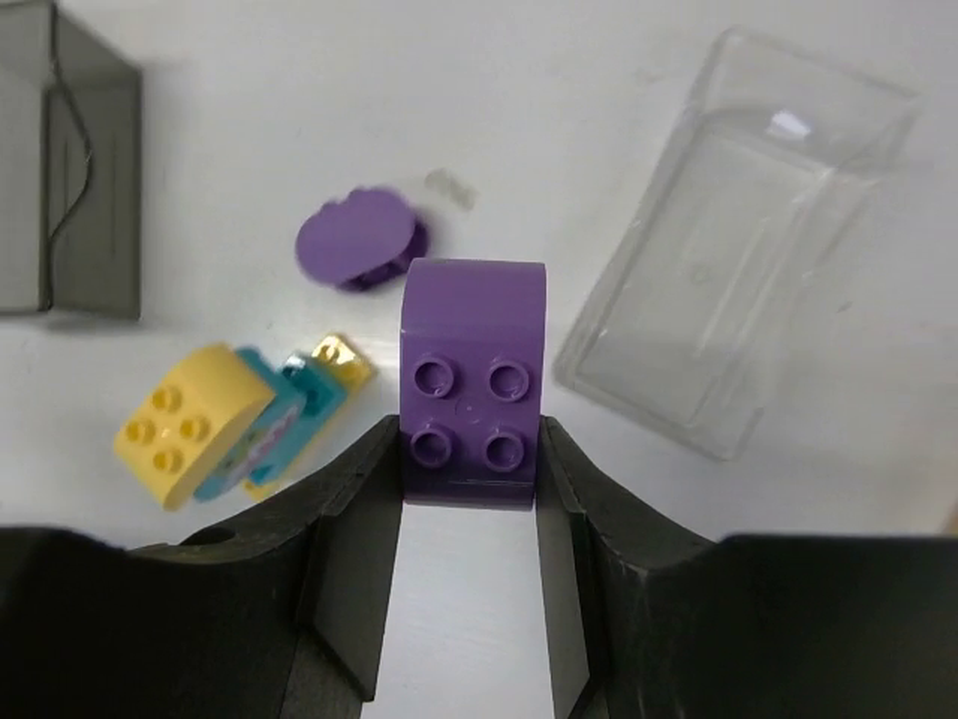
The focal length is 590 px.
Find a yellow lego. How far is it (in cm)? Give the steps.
Location: (174, 441)
Endpoints: (141, 480), (242, 361)
Span in the image = √((242 - 141)² + (480 - 361)²) = 156 px
Physical span ≈ 5.7 cm
Depth = focal length · physical span / span in the image = 590 · 5.7 / 156 = 21.6 cm
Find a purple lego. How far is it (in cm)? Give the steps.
Location: (473, 315)
Endpoints: (465, 503), (476, 260)
Span in the image = √((476 - 465)² + (503 - 260)²) = 243 px
Physical span ≈ 5.8 cm
Depth = focal length · physical span / span in the image = 590 · 5.8 / 243 = 14.1 cm
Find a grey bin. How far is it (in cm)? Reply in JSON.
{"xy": [71, 96], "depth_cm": 35.6}
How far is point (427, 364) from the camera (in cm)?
13.1
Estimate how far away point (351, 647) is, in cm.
9.1
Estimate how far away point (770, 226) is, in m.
0.287
